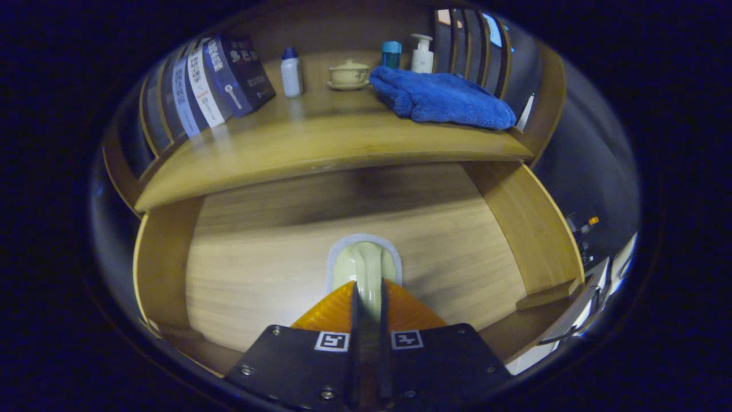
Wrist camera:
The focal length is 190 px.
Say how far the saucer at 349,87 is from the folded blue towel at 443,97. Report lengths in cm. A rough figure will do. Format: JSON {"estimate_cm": 19}
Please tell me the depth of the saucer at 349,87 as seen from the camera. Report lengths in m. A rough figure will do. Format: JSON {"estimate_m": 0.26}
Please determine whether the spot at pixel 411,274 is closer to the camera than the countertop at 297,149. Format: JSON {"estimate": false}
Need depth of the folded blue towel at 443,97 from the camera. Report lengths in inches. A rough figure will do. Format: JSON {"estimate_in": 6}
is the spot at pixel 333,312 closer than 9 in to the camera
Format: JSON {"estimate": true}
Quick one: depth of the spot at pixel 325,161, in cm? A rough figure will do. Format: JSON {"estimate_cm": 14}
